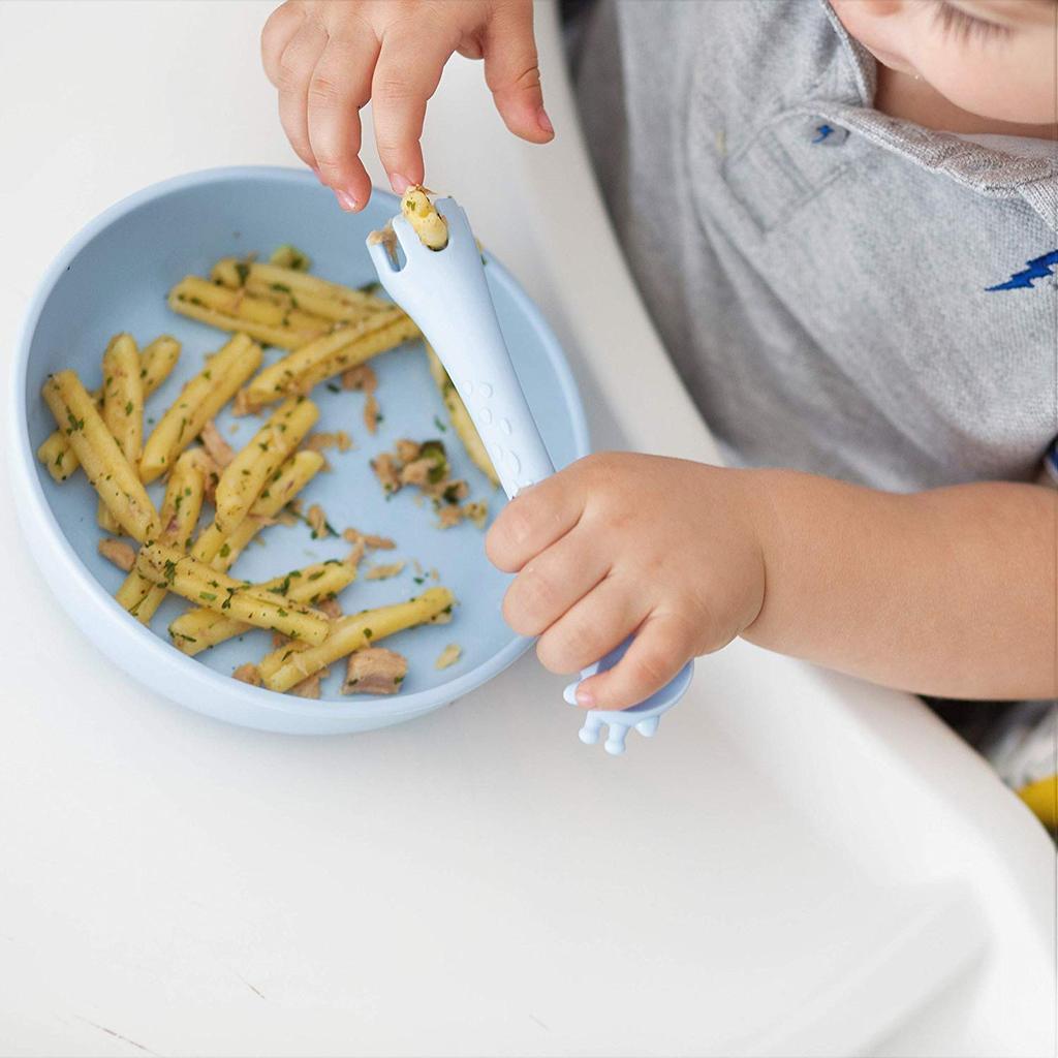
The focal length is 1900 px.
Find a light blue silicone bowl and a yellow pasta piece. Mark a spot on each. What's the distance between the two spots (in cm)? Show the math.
Light blue silicone bowl: at (348, 493), depth ~ 47.1 cm
Yellow pasta piece: at (122, 407), depth ~ 44.8 cm
Gap in the image plane ~ 5.5 cm
Depth gap = 47.1 - 44.8 = 2.3 cm
Straight-line distance = sqrt(gap in the image plane**2 + depth gap**2) = sqrt(5.5**2 + 2.3**2) = 6.0 cm
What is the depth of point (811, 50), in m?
0.498
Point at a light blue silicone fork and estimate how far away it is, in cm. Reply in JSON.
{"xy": [495, 405], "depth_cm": 41.2}
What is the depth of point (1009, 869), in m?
0.459
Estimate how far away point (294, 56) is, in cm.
46.2
